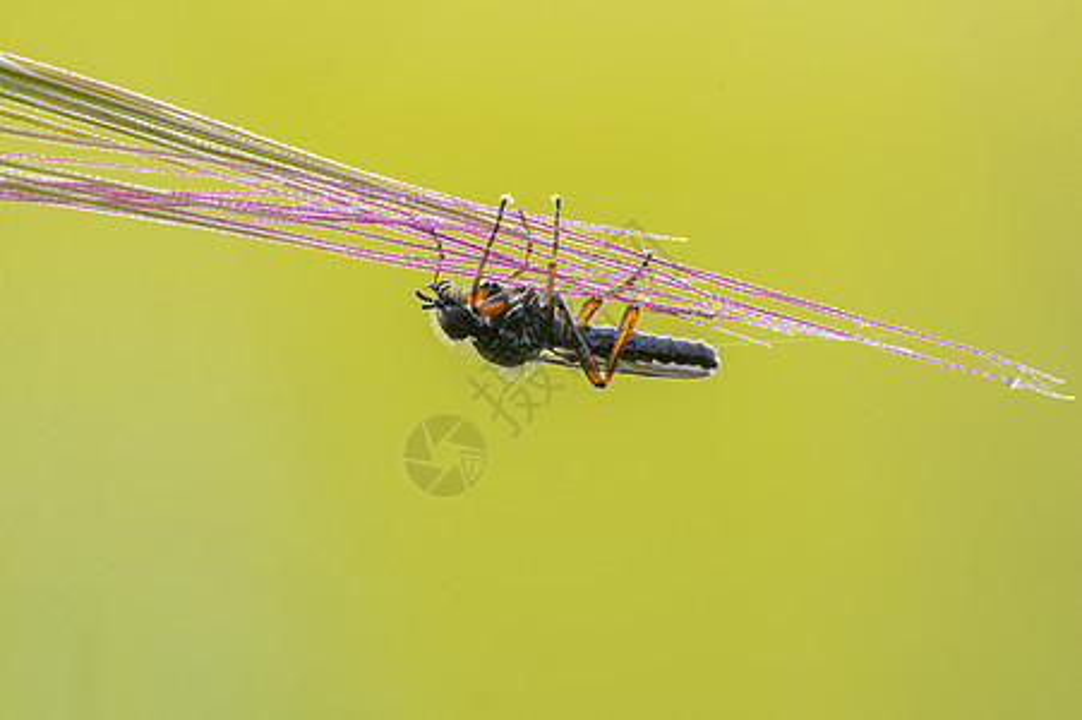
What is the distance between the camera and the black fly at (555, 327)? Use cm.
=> 5.2 centimetres
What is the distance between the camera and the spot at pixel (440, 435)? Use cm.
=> 6.1 centimetres
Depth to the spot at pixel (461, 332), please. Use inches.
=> 2.1 inches
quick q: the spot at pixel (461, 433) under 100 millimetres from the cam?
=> yes
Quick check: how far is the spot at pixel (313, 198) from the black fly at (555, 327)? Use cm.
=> 2.0 centimetres
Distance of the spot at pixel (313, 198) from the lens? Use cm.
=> 3.3 centimetres
